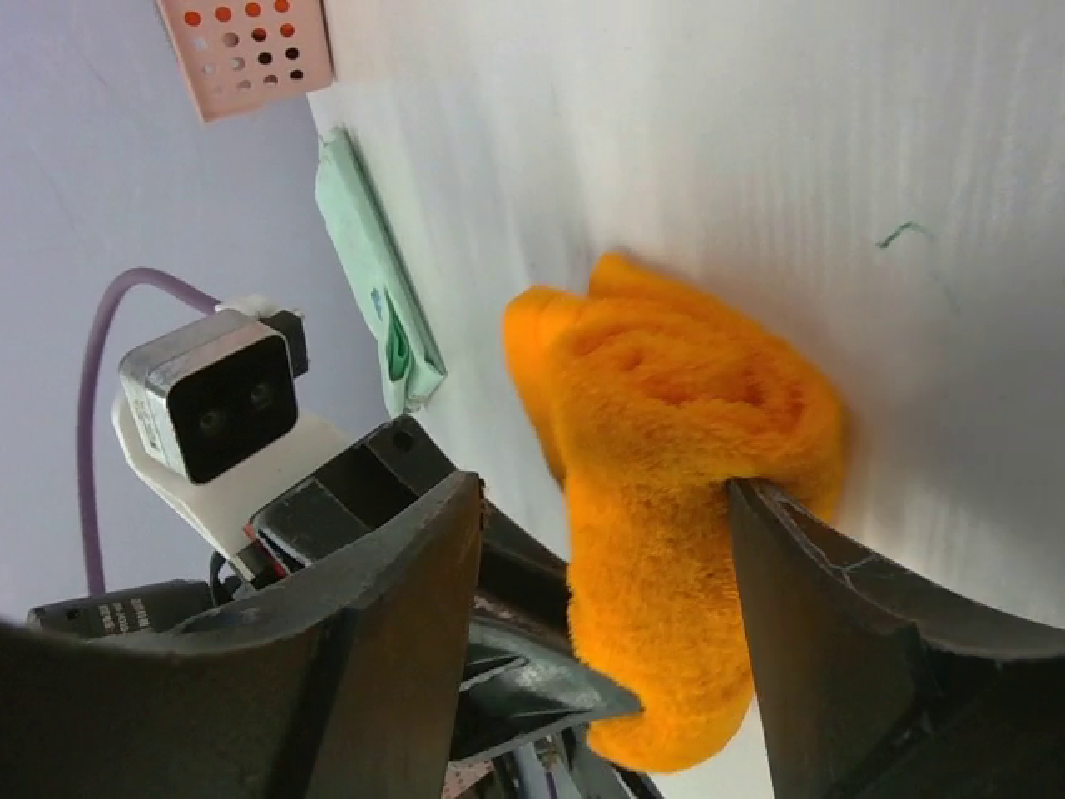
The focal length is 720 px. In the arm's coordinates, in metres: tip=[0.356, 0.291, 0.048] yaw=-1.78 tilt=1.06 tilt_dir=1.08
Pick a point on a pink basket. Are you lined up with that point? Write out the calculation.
Pink basket: at (250, 45)
Spot straight below the gripper: (622, 475)
Error right in the picture ~ -0.401 m
Error up in the picture ~ 0.019 m
Picture right, in the arm's axes = (cos(yaw), sin(yaw)) = (cos(-1.78), sin(-1.78)) = (-0.208, -0.978)
Picture up, in the arm's axes = (-sin(yaw), cos(yaw)) = (0.978, -0.208)
Move = error right * picture right + error up * picture up = -0.401 * (-0.208, -0.978) + 0.019 * (0.978, -0.208) = (0.102, 0.388) m
Target = tip + move = (0.356, 0.291) + (0.102, 0.388) = (0.458, 0.679) m
Length of the move = sqrt(0.102**2 + 0.388**2) = 0.401 m
Lined up (within 0.02 m)? 0.401 >= 0.02, so no
